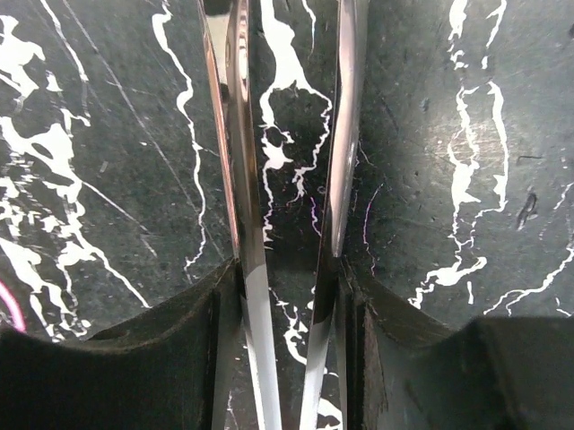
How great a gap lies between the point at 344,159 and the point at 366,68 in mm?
30

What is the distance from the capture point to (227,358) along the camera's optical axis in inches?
4.33

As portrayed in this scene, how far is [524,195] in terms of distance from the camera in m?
0.126

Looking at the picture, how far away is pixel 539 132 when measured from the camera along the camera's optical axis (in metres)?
0.116

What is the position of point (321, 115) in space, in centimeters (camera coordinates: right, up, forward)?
(1.2, 3.3, 12.8)

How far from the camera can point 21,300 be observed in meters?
0.206

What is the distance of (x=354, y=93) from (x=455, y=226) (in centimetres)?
6.0

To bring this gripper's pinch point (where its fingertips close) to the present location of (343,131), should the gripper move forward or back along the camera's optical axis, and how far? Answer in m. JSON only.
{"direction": "back", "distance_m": 0.021}

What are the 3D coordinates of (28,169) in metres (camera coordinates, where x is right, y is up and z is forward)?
(-0.105, 0.018, 0.163)

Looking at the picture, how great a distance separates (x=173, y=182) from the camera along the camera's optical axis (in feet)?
0.500

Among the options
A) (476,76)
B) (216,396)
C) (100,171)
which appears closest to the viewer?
(216,396)

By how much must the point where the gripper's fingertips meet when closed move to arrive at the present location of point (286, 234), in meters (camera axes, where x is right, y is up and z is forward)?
(-0.001, 0.011, 0.004)

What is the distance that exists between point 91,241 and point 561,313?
0.653 feet

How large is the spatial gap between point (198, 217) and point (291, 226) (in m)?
0.038

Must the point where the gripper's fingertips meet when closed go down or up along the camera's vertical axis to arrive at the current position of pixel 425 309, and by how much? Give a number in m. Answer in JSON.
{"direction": "down", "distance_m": 0.021}

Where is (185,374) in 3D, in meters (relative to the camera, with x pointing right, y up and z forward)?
(-0.018, -0.028, 0.069)

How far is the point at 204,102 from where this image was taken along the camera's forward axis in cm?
13.4

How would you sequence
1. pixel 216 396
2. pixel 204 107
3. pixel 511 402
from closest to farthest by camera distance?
pixel 511 402
pixel 216 396
pixel 204 107

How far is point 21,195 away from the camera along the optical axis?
0.561 feet

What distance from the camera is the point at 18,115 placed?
15.2 centimetres

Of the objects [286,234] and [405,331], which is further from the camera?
[286,234]

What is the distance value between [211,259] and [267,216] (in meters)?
0.035

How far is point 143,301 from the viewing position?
18.9 centimetres

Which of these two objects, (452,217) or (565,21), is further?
(452,217)

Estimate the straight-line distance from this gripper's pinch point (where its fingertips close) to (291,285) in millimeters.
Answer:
20

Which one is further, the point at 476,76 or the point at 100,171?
the point at 100,171

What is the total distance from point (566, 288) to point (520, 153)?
0.197ft
